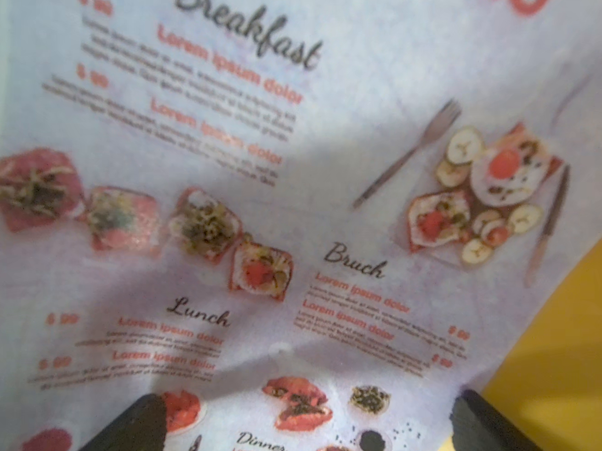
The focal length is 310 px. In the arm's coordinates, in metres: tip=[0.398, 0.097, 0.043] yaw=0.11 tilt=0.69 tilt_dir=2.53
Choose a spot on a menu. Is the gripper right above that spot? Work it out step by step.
Menu: pixel (304, 179)
Where the gripper would land: (330, 399)
Gap right in the image ≈ 0.006 m (measured in the arm's xy plane; from this camera angle, the point appears left of the landing spot)
Gap up in the image ≈ 0.066 m
Image right, in the arm's axes = (cos(yaw), sin(yaw)) = (cos(0.11), sin(0.11)) = (0.994, 0.110)
Image up, in the arm's axes = (-sin(yaw), cos(yaw)) = (-0.110, 0.994)
Move = gap right × image right + gap up × image up = 0.006 × (0.994, 0.110) + 0.066 × (-0.110, 0.994) = (-0.001, 0.066) m
Goal = tip + move = (0.398, 0.097) + (-0.001, 0.066) = (0.397, 0.163) m
Distance to move = √((-0.001)² + 0.066²) = 0.066 m
Lined up (within 0.02 m)? 0.066 ≥ 0.02, so no
